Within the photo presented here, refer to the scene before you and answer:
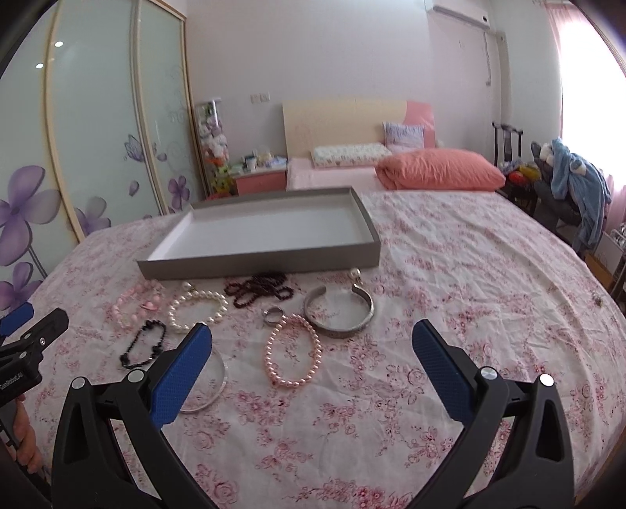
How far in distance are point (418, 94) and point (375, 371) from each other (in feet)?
8.686

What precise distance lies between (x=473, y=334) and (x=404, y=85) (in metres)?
2.545

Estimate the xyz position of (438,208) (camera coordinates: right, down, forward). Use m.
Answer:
(0.243, -0.089, 0.418)

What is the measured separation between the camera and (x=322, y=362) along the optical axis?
0.185 metres

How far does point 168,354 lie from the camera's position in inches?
2.96

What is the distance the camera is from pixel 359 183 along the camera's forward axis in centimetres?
148.6

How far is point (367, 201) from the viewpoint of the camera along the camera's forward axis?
1.510ft

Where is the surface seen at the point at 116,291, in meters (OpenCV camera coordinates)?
(-0.298, 0.057, 0.274)

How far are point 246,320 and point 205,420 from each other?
0.110 meters

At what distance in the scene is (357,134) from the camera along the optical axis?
6.746 ft

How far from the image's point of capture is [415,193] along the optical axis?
0.491m

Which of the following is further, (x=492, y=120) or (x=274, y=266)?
(x=492, y=120)

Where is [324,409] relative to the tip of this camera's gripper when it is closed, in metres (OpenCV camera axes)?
(0.008, 0.076, 0.020)

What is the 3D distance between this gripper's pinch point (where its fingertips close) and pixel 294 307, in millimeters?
115

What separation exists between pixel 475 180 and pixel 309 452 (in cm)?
139.4

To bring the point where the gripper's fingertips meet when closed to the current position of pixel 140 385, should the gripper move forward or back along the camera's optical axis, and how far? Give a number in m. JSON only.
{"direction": "back", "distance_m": 0.075}

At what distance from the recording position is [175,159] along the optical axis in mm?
1657

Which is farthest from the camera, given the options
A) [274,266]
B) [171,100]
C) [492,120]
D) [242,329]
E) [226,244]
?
[492,120]

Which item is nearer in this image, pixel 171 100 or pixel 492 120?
pixel 171 100

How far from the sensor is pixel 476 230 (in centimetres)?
33.9

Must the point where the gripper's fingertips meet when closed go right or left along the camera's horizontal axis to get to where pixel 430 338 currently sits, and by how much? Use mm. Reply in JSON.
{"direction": "right", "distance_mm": 47}

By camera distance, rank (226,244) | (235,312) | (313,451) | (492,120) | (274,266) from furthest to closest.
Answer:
(492,120) > (226,244) > (274,266) > (235,312) > (313,451)

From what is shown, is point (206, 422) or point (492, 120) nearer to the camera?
point (206, 422)

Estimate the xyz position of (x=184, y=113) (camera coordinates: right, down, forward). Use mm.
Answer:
(-1189, -1299, 1724)

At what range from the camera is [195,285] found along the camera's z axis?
280mm

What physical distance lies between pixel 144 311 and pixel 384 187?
1431mm

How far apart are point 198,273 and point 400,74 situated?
2.559 meters
